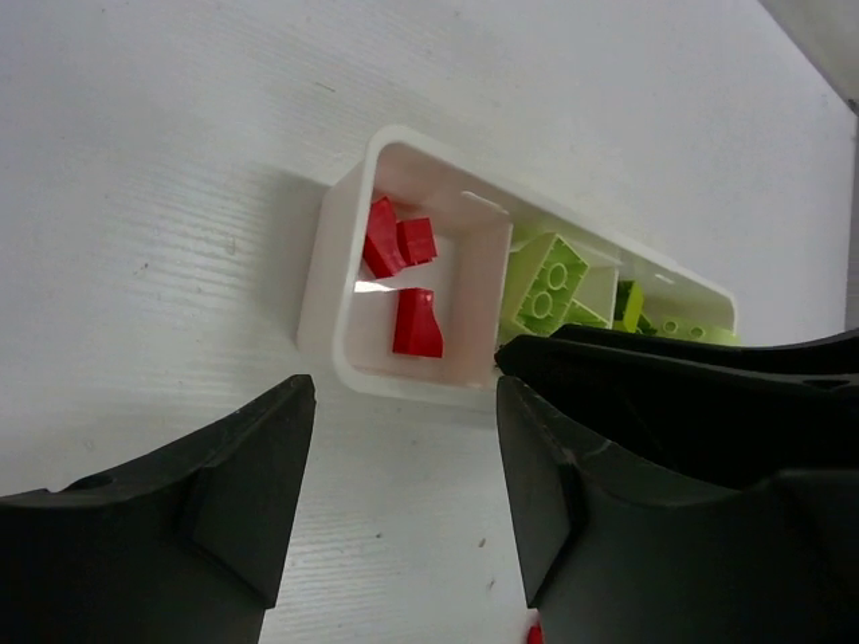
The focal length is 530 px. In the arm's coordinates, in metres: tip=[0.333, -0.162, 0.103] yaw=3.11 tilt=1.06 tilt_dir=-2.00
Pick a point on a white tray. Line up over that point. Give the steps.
White tray: pixel (324, 290)
Going straight down, the gripper lands at: (351, 381)
Error right in the picture ≈ 0.000 m
Error up in the picture ≈ 0.034 m
Picture right, in the arm's axes = (cos(yaw), sin(yaw)) = (cos(3.11), sin(3.11)) = (-1.000, 0.032)
Picture up, in the arm's axes = (-sin(yaw), cos(yaw)) = (-0.032, -1.000)
Move = error right · picture right + error up · picture up = 0.000 · (-1.000, 0.032) + 0.034 · (-0.032, -1.000) = (-0.001, -0.034) m
New position = tip + move = (0.333, -0.162) + (-0.001, -0.034) = (0.332, -0.196) m
Length of the move = √((-0.001)² + (-0.034)²) = 0.034 m
Already lined up (within 0.02 m)? 0.034 ≥ 0.02, so no
